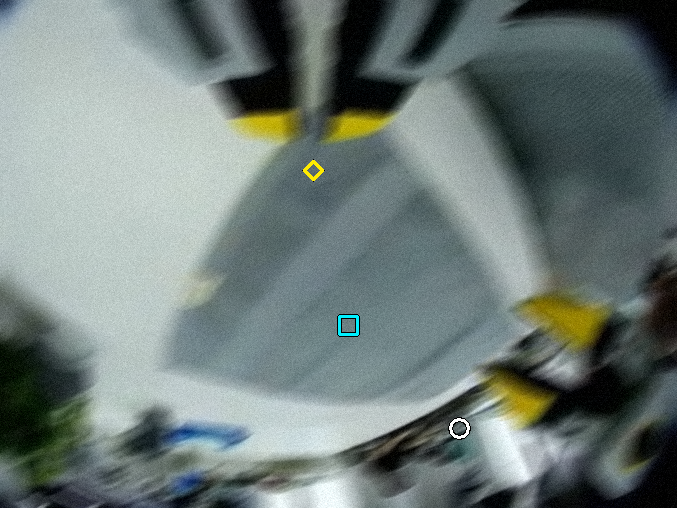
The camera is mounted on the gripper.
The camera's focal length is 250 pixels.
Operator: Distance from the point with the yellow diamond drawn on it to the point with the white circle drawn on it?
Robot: around 101.6 in
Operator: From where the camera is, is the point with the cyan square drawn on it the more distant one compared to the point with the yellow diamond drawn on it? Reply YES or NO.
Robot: YES
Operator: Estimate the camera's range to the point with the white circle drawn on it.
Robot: around 68.4 in
